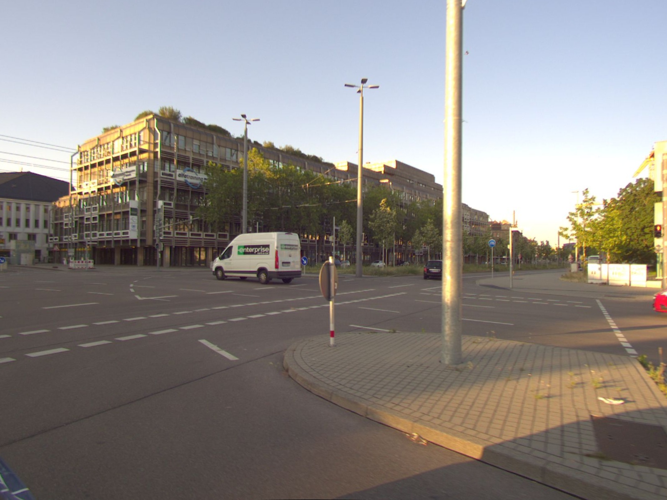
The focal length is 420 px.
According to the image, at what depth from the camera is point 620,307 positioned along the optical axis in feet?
55.5

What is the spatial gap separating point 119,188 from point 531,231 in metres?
55.0

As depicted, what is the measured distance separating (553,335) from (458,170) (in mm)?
5650

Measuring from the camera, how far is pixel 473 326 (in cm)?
1006

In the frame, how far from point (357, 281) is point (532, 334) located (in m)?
20.9

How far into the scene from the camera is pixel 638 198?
3033 inches

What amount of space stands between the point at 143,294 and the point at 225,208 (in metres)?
42.8

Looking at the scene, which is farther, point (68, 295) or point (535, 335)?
point (68, 295)

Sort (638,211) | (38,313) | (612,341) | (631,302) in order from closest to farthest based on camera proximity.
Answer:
(612,341) < (38,313) < (631,302) < (638,211)

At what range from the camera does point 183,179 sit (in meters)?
59.2

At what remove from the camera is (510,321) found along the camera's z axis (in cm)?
1126

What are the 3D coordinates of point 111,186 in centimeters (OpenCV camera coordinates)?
(-3302, -920, 6032)

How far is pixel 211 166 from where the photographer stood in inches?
2250

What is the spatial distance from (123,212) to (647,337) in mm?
63020

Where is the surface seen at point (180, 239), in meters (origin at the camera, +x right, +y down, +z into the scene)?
(-22.61, -1.52, 60.33)

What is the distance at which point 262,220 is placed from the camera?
216 ft

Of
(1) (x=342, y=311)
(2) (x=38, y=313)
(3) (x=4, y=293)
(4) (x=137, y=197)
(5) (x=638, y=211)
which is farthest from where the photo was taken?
(5) (x=638, y=211)

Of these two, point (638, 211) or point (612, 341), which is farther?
point (638, 211)

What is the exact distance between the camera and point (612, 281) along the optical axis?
29.1 m

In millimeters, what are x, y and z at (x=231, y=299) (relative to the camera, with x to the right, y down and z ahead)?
(-3807, 1795, 15352)

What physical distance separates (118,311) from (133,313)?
70cm

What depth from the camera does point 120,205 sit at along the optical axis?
6157 centimetres
